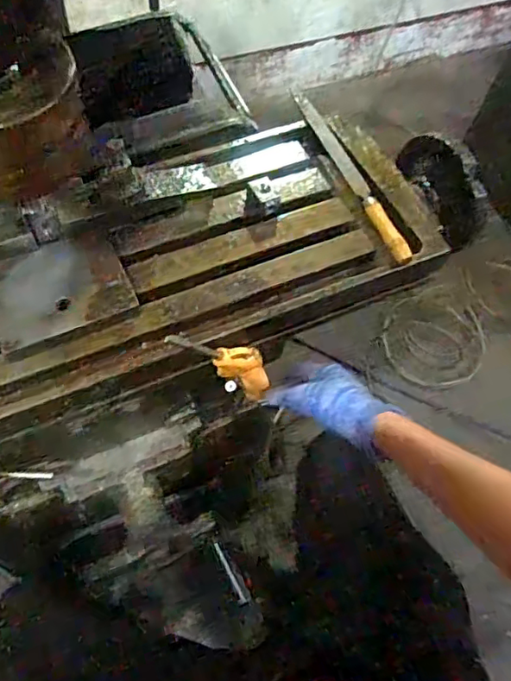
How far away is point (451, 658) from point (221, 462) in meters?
0.306

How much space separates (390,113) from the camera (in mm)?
2038

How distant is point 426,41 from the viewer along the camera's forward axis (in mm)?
2321

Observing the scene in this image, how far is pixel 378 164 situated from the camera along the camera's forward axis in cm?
66.1

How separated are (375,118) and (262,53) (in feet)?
1.549

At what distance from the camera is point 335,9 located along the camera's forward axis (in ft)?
6.011

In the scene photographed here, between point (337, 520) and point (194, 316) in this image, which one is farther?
point (337, 520)

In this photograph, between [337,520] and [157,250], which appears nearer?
[157,250]

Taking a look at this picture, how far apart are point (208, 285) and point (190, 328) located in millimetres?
47

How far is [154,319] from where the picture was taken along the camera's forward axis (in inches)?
20.79

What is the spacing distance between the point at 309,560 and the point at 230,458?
14.5 centimetres

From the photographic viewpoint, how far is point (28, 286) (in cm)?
51.3

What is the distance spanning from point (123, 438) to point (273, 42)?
166.2 centimetres

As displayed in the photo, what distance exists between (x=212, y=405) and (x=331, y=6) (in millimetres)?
1675

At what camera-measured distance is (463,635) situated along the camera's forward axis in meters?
0.599

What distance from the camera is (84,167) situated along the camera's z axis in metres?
0.529

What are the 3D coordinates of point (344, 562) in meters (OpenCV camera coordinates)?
(0.100, 0.253, 0.659)

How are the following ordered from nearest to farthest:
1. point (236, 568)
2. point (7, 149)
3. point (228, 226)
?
point (7, 149), point (228, 226), point (236, 568)

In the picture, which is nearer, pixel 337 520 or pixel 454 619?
pixel 454 619

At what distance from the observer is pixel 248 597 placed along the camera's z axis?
64.4cm

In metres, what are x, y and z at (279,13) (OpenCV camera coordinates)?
(0.074, -1.055, 1.772)

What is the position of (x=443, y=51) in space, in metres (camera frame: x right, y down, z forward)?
(0.783, -1.215, 2.359)

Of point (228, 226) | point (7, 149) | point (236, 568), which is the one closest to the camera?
point (7, 149)
